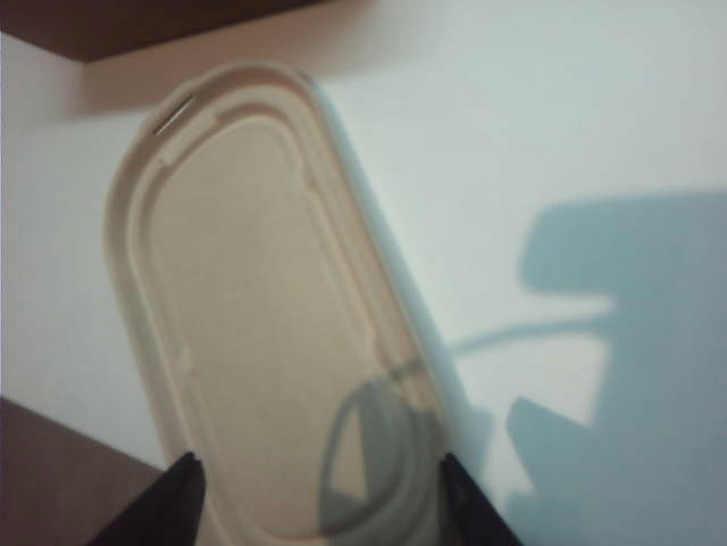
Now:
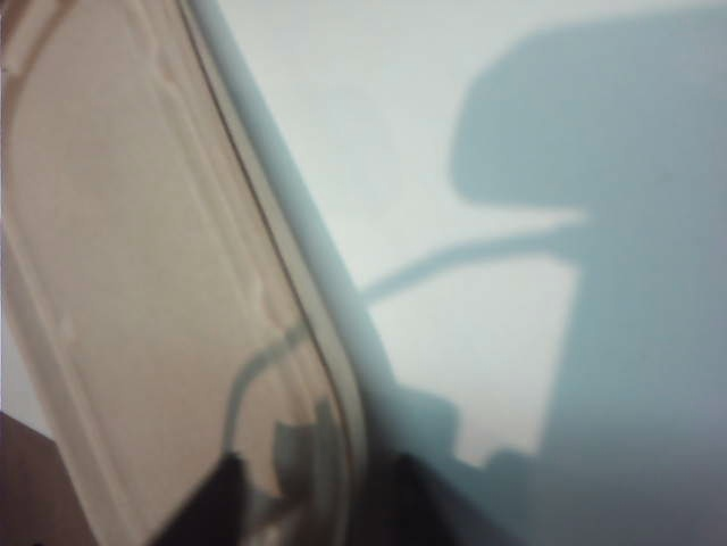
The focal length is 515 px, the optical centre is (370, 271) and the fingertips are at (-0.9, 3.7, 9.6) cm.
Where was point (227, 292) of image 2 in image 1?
[345, 340]
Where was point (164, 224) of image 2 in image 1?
[293, 284]
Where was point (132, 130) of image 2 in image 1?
[274, 214]
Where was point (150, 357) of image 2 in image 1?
[265, 387]
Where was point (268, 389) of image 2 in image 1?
[374, 411]
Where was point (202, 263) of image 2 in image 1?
[325, 318]
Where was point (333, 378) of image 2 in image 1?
[438, 399]
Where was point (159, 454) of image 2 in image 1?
[262, 462]
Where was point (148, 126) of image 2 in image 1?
[289, 214]
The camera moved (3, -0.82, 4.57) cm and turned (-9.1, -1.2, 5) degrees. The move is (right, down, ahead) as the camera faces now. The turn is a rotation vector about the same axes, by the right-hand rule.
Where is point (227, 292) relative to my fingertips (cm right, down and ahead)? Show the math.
In image 1: (345, 340)
Lens distortion: small
Without the rotation = (345, 340) rotated by (9.1, 1.2, -5) degrees = (358, 259)
Disparity in x = 358 - 227 = 131 px
Pixels from centre = 358 - 370 = -12 px
Depth = (focal length * move right - pixels from centre * move ahead) / disparity = (515 * 3 - (-12) * 4.57) / 131 = (1545 - (-54.84)) / 131 = 1599.84 / 131 = 12.2 cm
Right of the camera = (x - centre x) * depth / focal length = (227 - 370) * 12.2 / 515 = -3.4 cm
Down from the camera = (y - centre y) * depth / focal length = (292 - 271) * 12.2 / 515 = 0.5 cm
From the fingertips = (right, down, depth) - fingertips = (-3.4, 0.5, 12.2) - (-0.9, 3.7, 9.6) = (-2.5, -3.2, 2.6) cm
Between the fingers? no
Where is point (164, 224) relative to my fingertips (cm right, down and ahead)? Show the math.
In image 1: (293, 284)
Lens distortion: small
Without the rotation = (293, 284) rotated by (9.1, 1.2, -5) degrees = (301, 208)
Disparity in x = 301 - 164 = 137 px
Pixels from centre = 301 - 370 = -69 px
Depth = (focal length * move right - pixels from centre * move ahead) / disparity = (515 * 3 - (-69) * 4.57) / 137 = (1545 - (-315.33)) / 137 = 1860.33 / 137 = 13.6 cm
Right of the camera = (x - centre x) * depth / focal length = (164 - 370) * 13.6 / 515 = -5.4 cm
Down from the camera = (y - centre y) * depth / focal length = (224 - 271) * 13.6 / 515 = -1.2 cm
From the fingertips = (right, down, depth) - fingertips = (-5.4, -1.2, 13.6) - (-0.9, 3.7, 9.6) = (-4.5, -4.9, 4.0) cm
Between the fingers? no
